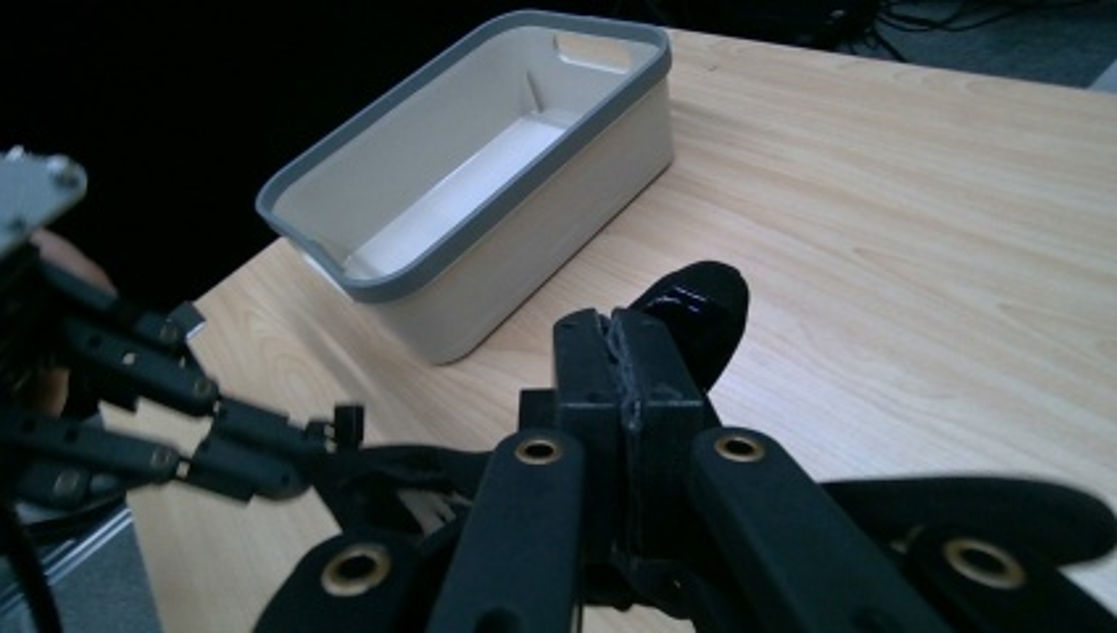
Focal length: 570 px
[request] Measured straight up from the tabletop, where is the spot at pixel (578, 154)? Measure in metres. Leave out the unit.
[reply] 0.072
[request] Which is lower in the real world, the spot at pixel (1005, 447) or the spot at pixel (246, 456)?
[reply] spot at pixel (1005, 447)
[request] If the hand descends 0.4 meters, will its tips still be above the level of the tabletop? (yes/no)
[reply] no
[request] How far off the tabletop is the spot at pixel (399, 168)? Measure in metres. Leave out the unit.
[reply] 0.037
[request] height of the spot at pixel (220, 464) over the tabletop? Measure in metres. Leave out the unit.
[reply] 0.140
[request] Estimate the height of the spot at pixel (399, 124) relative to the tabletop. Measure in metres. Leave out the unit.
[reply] 0.065
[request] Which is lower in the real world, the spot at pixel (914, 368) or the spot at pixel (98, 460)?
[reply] spot at pixel (914, 368)
